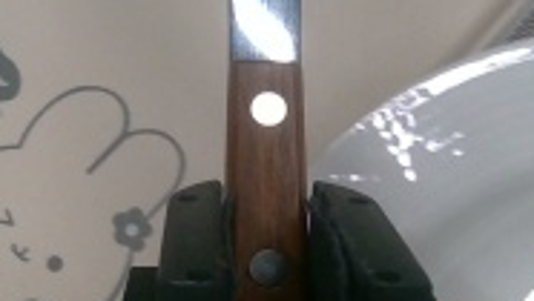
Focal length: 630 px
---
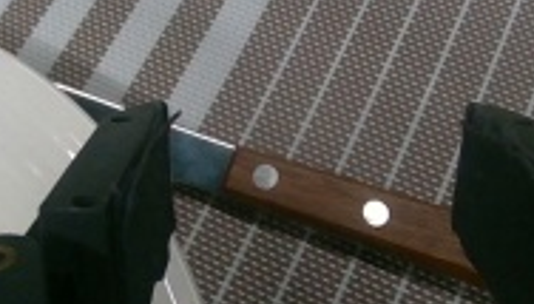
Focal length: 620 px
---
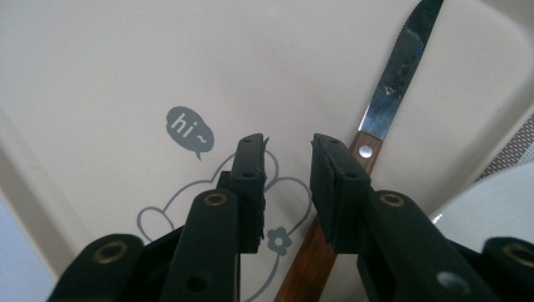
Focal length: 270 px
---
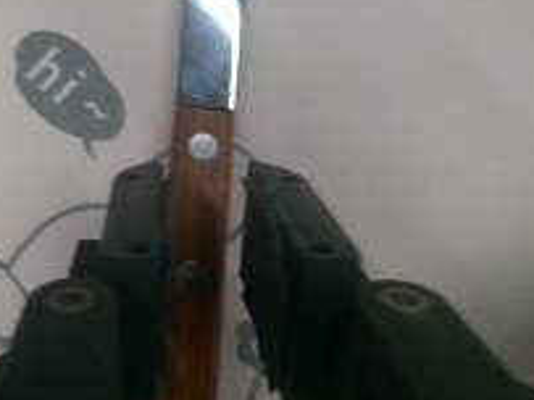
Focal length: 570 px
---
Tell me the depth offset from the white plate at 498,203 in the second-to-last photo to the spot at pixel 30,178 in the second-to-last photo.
~0.044 m
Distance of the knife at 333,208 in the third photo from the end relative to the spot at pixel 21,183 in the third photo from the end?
~0.069 m
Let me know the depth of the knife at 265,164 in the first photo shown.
~0.098 m
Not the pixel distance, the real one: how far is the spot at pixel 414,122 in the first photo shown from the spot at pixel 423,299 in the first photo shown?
~0.081 m
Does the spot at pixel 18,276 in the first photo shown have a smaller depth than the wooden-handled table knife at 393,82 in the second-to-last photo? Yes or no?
no
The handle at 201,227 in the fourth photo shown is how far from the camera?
~0.103 m
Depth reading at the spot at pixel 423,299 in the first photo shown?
~0.075 m
